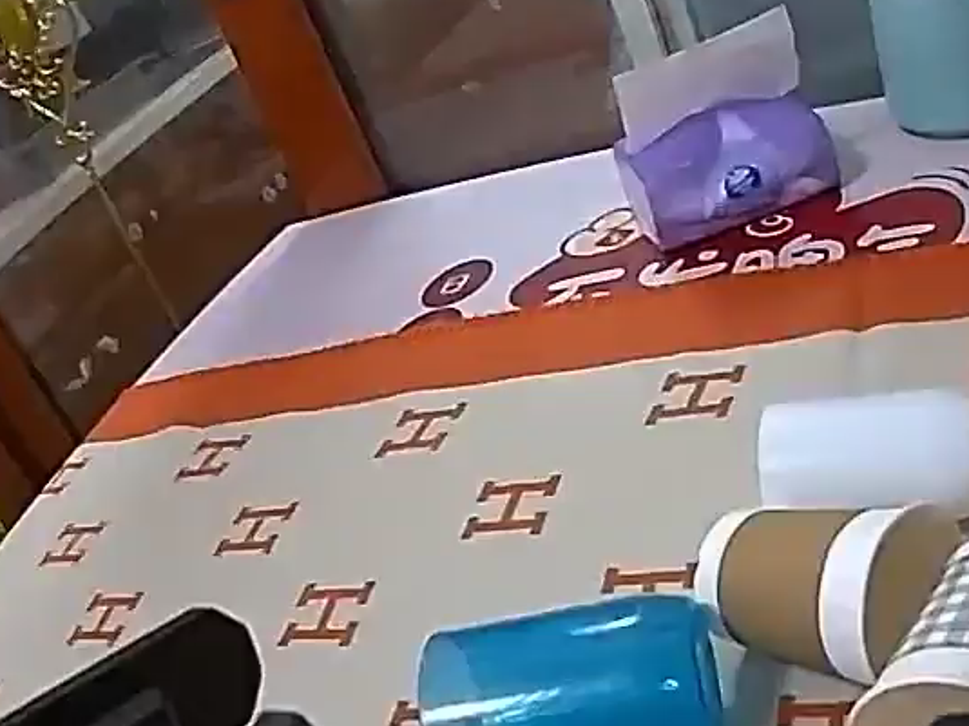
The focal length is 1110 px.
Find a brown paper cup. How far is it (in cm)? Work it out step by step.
Pixel: (810, 587)
Edge pixels: (826, 511), (830, 672)
Size in pixels = √((830 − 826)² + (672 − 511)²) = 161 px
Real size ≈ 5.6 cm
Depth = focal length × real size ÷ size in pixels = 1110 × 5.6 ÷ 161 = 38.6 cm
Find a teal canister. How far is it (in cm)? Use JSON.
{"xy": [951, 47], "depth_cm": 69.3}
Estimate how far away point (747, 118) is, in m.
0.710
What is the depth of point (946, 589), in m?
0.350
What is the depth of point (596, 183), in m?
0.868
